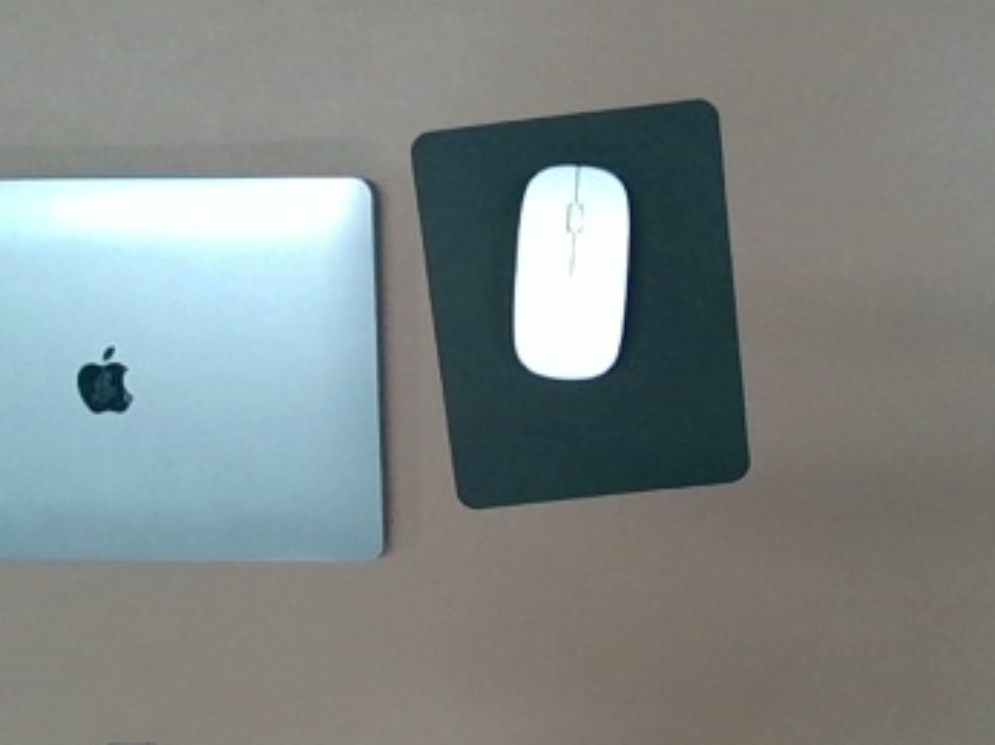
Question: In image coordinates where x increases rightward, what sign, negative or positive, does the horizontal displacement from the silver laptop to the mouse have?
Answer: positive

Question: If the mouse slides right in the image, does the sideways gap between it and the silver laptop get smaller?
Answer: no

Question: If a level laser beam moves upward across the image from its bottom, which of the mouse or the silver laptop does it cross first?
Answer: the silver laptop

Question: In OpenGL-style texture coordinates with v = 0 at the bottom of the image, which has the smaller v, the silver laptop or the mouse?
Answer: the silver laptop

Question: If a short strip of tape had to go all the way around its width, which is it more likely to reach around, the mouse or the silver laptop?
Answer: the mouse

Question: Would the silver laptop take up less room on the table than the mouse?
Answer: no

